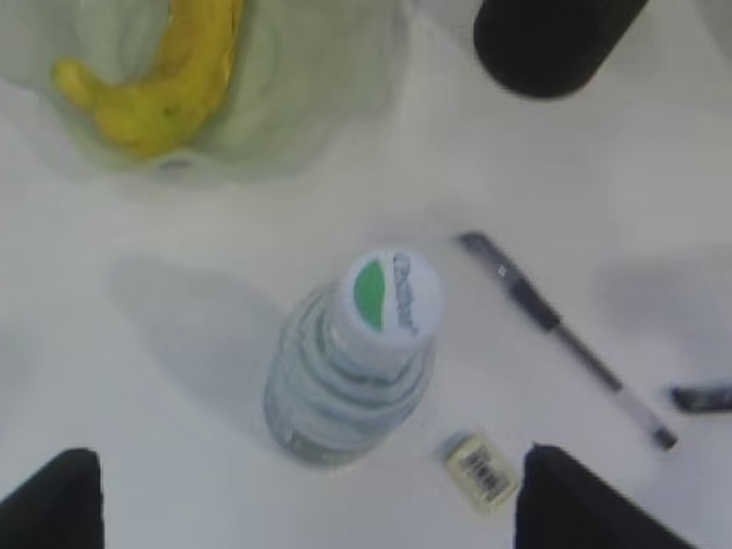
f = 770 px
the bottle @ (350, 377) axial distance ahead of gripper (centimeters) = 12.4
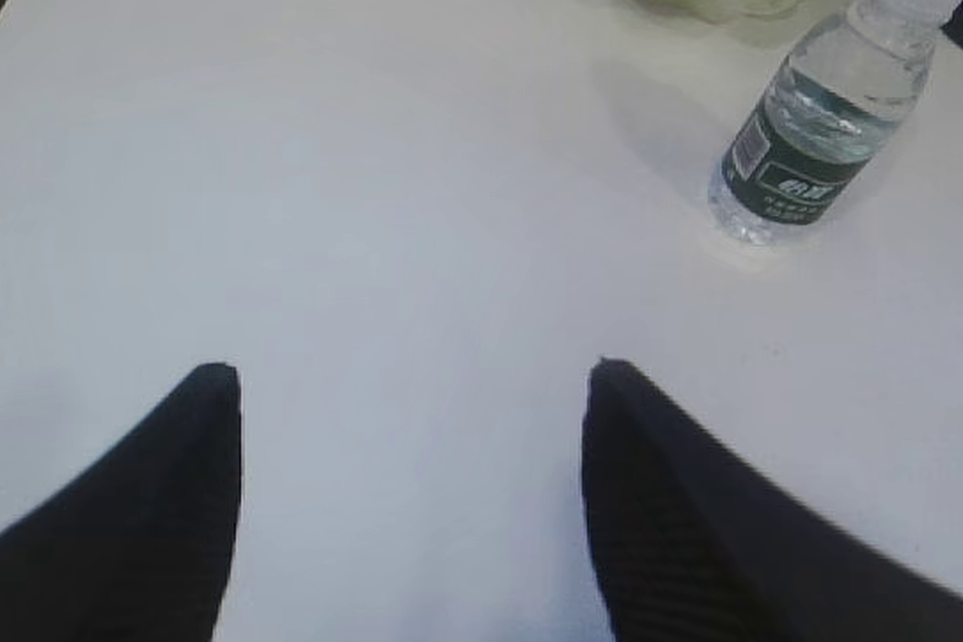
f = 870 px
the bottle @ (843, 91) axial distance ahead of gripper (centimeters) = 28.1
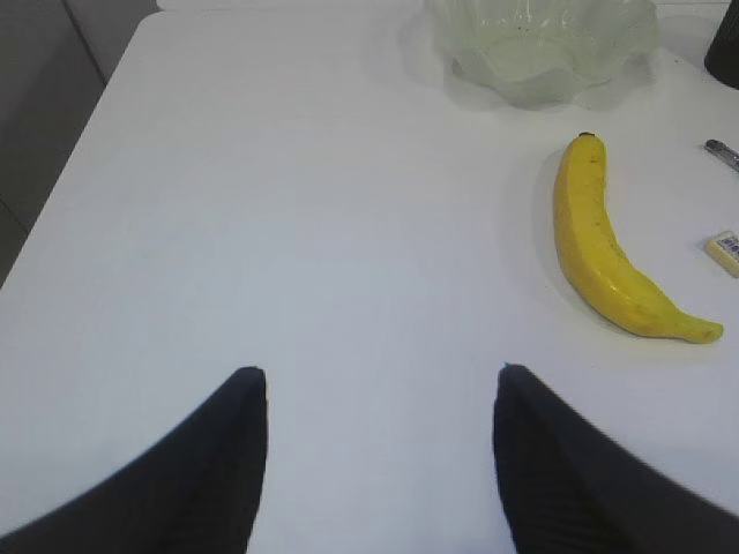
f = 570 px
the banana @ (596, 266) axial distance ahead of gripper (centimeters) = 25.1
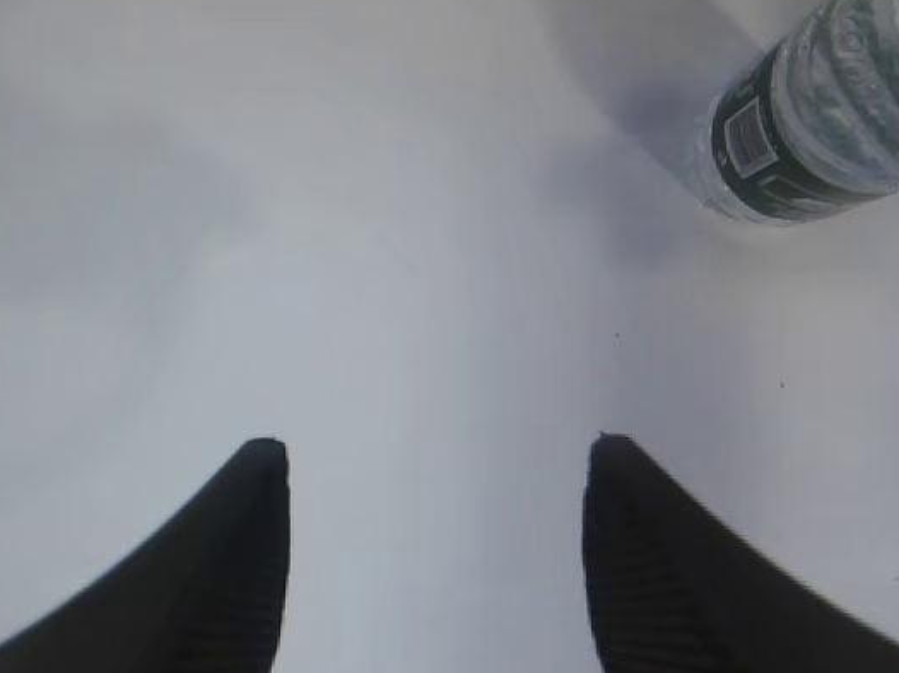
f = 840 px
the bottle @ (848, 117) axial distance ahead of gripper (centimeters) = 12.4
